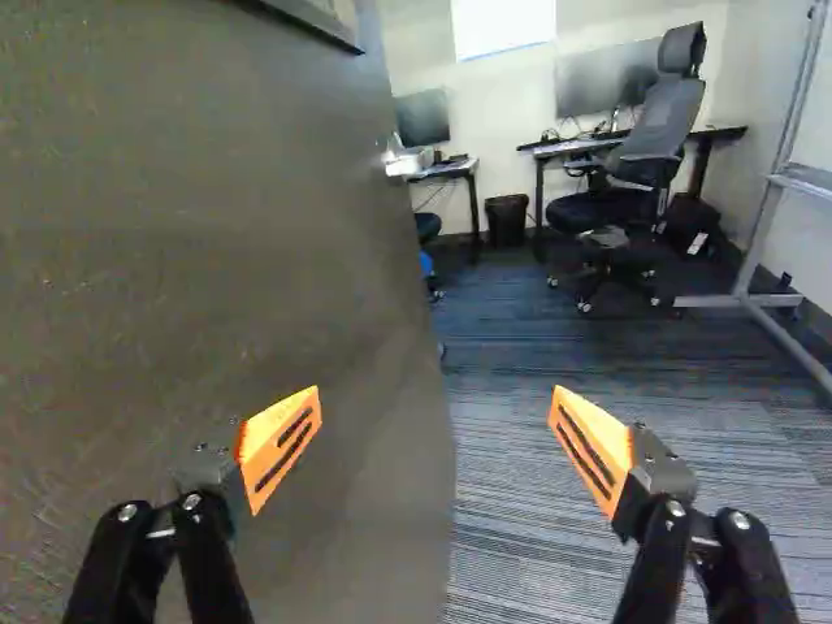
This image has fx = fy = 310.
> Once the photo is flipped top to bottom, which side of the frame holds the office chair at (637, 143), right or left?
right
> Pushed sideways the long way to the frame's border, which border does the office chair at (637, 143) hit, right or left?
left
